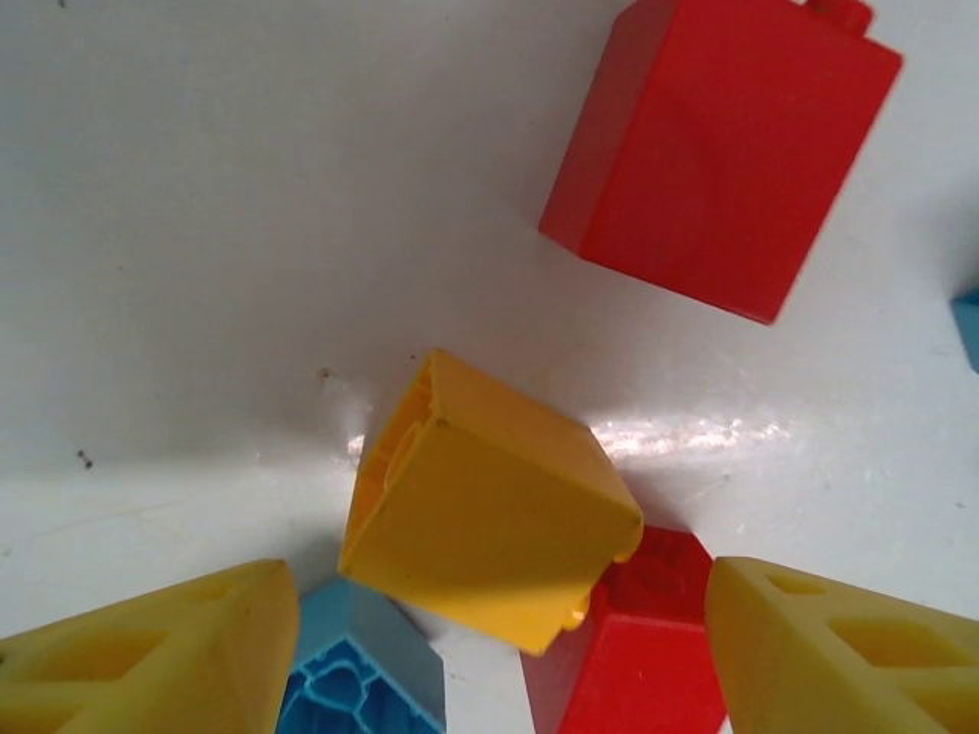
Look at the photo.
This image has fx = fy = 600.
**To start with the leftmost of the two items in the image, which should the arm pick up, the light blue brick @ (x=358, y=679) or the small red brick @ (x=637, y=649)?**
the light blue brick

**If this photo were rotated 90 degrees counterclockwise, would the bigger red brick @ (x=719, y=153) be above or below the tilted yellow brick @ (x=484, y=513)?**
above

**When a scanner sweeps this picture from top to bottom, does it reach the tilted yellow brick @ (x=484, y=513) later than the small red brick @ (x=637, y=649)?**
no

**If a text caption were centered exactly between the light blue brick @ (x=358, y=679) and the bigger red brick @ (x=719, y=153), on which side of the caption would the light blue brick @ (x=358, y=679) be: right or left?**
left

